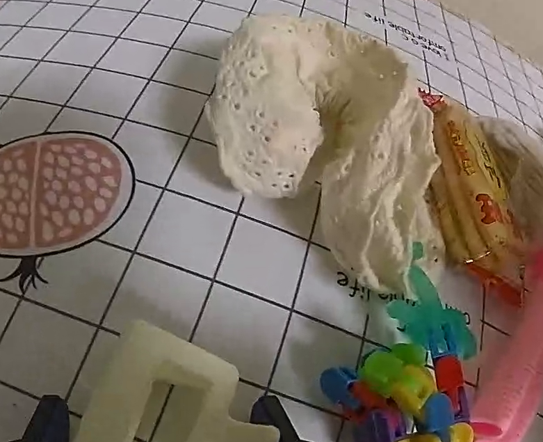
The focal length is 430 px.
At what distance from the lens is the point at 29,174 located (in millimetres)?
147

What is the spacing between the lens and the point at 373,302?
6.22 inches

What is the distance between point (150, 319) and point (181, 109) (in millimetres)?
97

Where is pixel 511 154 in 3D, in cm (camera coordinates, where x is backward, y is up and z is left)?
(-20.1, 4.0, -13.0)

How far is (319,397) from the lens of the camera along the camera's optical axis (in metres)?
0.134

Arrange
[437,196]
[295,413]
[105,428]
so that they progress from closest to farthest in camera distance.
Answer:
[105,428] < [295,413] < [437,196]

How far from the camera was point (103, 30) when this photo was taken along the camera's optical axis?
0.670 feet

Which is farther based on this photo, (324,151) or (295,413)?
(324,151)

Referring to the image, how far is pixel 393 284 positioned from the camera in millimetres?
136

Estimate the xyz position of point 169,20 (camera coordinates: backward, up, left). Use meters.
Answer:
(-0.220, 0.116, 0.050)

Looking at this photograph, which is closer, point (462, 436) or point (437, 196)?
point (462, 436)

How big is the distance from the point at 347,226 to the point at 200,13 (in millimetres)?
169

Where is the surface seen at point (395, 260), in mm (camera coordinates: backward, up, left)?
(-131, -11, -40)

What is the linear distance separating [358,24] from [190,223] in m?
0.201

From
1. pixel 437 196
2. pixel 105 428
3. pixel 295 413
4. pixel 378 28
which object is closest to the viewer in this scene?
pixel 105 428

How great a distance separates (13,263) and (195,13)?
0.178m

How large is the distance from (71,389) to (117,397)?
0.112 feet

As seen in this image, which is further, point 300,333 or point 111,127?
point 111,127

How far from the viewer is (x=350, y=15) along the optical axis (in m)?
0.273

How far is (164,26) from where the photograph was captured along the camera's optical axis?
0.709 feet

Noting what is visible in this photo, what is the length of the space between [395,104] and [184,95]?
0.100 meters

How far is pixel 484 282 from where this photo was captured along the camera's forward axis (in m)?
0.162

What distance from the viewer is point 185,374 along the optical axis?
0.339ft
